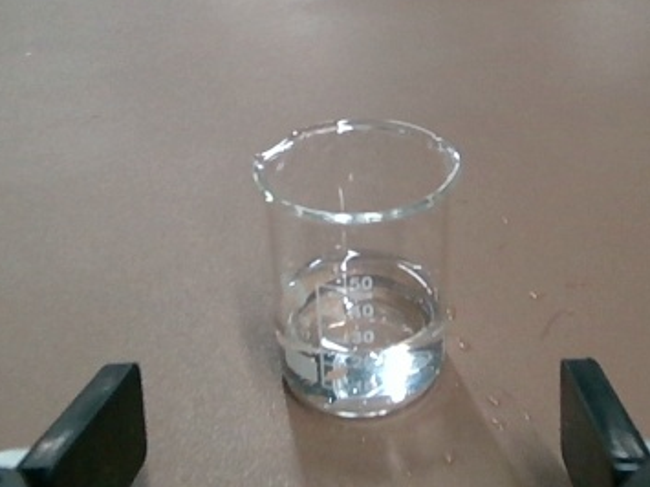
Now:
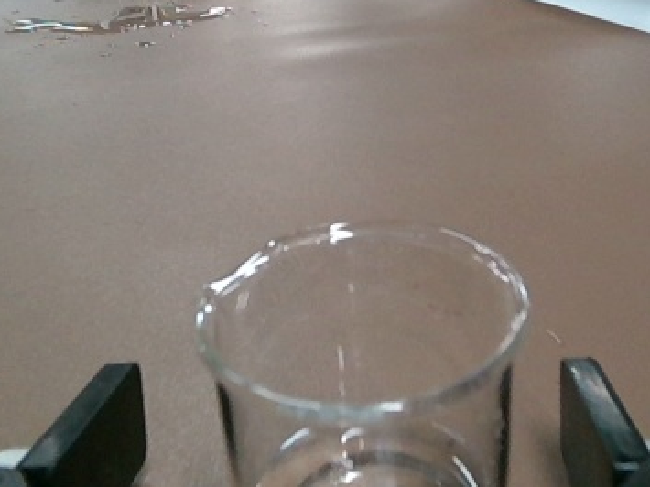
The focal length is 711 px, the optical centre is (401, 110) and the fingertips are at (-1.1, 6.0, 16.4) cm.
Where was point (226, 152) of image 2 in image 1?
[251, 76]
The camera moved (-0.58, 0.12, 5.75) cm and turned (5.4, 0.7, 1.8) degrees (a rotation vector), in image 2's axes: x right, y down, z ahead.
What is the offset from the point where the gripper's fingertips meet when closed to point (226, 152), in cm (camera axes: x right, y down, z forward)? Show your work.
Match in image 1: (251, 76)
Lens distortion: small
With the camera's turn undone = (251, 76) rotated by (-5.4, -0.7, -1.8) degrees = (242, 148)
Disparity in x = 242 - 226 = 16 px
Pixels from centre = 242 - 401 = -159 px
Depth = (focal length · move right - pixels from centre · move ahead) / disparity = (711 · (-0.58) - (-159) · 5.75) / 16 = (-412.38 - (-914.25)) / 16 = 501.87 / 16 = 31.4 cm
Right of the camera = (x - centre x) · depth / focal length = (226 - 401) · 31.4 / 711 = -7.7 cm
Down from the camera = (y - centre y) · depth / focal length = (152 - 110) · 31.4 / 711 = 1.9 cm
Offset = (right, down, depth) - fingertips = (-7.7, 1.9, 31.4) - (-1.1, 6.0, 16.4) = (-6.6, -4.1, 15.0) cm
Between the fingers? no
